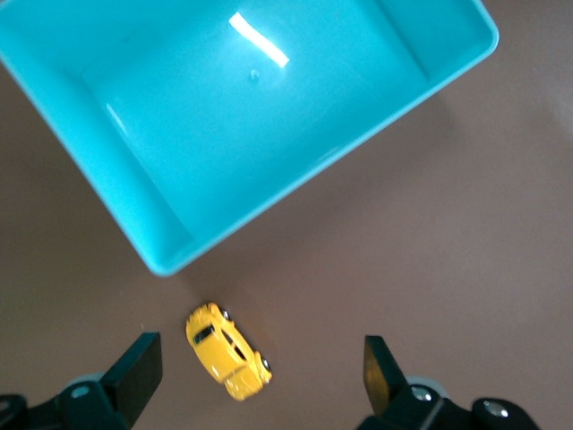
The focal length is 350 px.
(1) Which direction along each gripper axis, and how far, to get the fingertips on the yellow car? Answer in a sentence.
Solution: The displacement from the fingertips to the yellow car in the end-effector frame is 39 mm to the left, 112 mm down and 171 mm forward.
